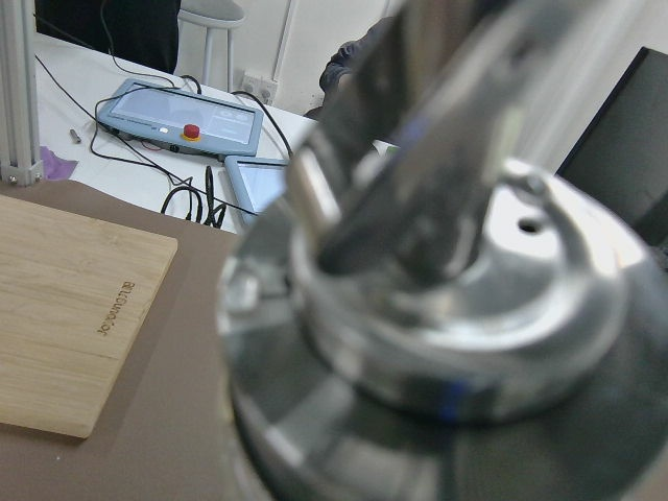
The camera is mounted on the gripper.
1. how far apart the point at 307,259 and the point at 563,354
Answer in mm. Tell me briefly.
Straight line: 111 millimeters.
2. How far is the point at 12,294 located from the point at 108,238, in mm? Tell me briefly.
About 111 millimeters, straight-line.
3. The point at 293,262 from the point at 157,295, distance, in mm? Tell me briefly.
Straight line: 322 millimeters.
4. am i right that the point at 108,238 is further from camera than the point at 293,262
yes
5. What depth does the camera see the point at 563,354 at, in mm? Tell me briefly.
Looks like 190 millimeters.
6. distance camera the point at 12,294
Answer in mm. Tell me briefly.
423 millimeters.
